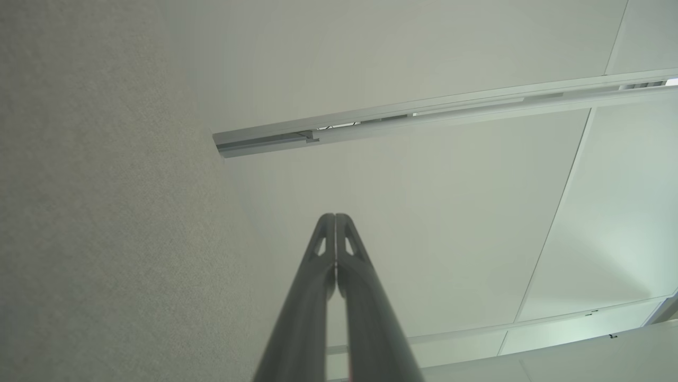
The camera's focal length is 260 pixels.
Next: depth of the spot at pixel (159, 167) minus depth of the spot at pixel (50, 253). [meters] 0.094 metres
How far is the spot at pixel (98, 251) from the spot at pixel (139, 291)? [meters] 0.043 metres
Is the spot at pixel (98, 251) or is the spot at pixel (460, 68) the farther one from the camera? the spot at pixel (460, 68)
So how far away from us is the spot at pixel (88, 171) in this picture? [meters] 0.154 metres
